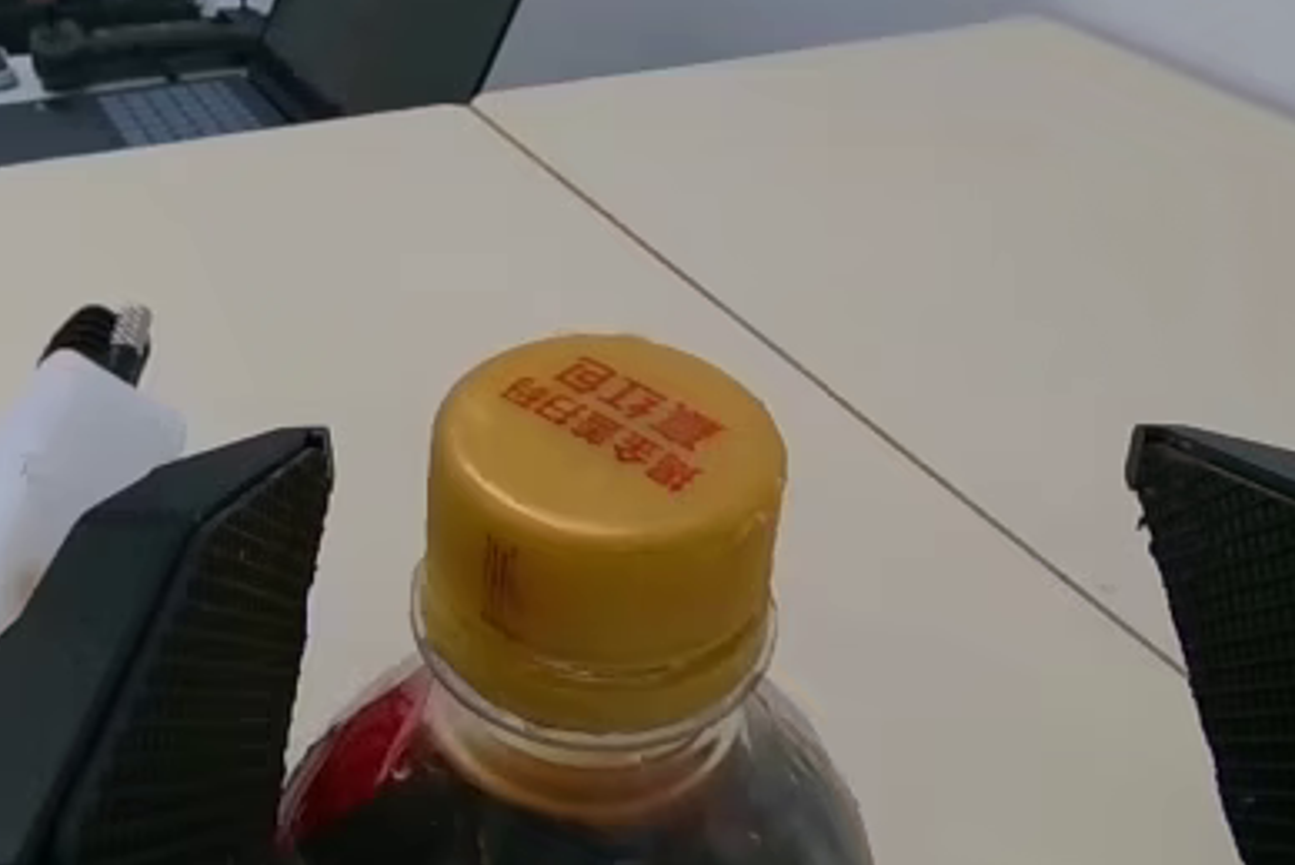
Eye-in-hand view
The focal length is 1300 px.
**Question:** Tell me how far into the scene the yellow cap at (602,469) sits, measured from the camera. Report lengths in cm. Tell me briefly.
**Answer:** The yellow cap at (602,469) has a depth from the camera of 8.6 centimeters.

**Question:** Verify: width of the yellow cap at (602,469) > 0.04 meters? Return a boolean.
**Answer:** false

